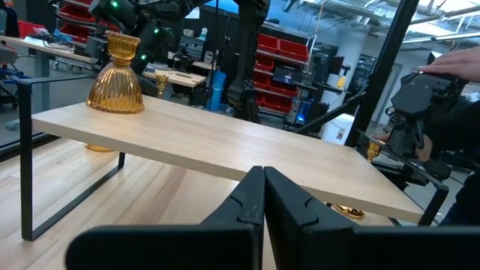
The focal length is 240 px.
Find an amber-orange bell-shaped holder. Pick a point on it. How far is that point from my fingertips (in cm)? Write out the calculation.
Where the fingertips would meet: at (264, 179), depth ≈ 11.0 cm
Amber-orange bell-shaped holder: at (115, 92), depth ≈ 28.9 cm
Forward = object depth - fingertip depth = 28.9 - 11.0 = 17.9 cm
Right of the fingertips ≈ -16.1 cm
Down from the fingertips ≈ -7.3 cm
Straight-line distance = √(forward² + right² + down²) = √(17.9² + (-16.1)² + (-7.3)²) = 25.2 cm
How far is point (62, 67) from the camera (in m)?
3.666
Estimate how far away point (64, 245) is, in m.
0.273
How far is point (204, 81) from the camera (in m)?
2.600
